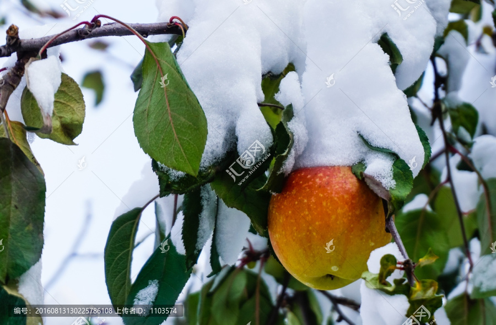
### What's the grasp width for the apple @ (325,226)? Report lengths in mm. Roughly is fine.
Maybe 62 mm.

